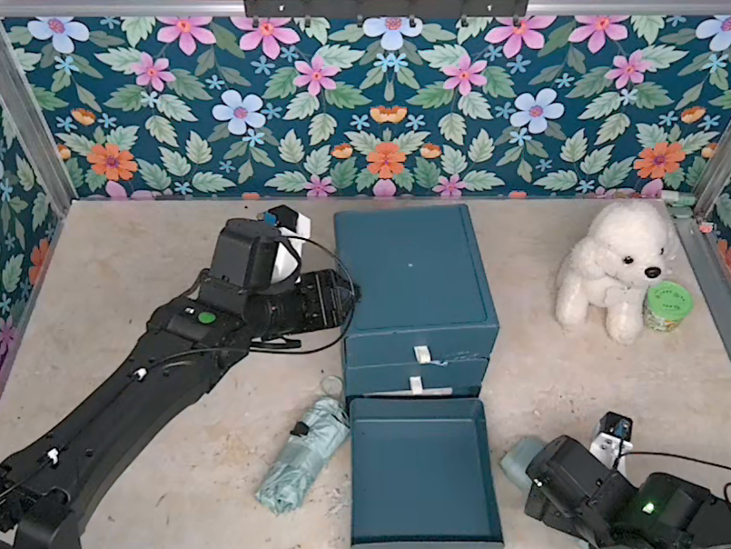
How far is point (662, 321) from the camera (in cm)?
103.0
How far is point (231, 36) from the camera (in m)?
1.008
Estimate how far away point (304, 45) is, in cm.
102.6
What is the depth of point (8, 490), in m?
0.447
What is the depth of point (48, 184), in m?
1.211
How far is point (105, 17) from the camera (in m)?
0.981
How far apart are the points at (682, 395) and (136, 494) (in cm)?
78.7
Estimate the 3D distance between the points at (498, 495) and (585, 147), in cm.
65.0
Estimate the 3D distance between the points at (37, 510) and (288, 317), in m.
0.334
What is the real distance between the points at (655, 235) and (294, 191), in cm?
62.5
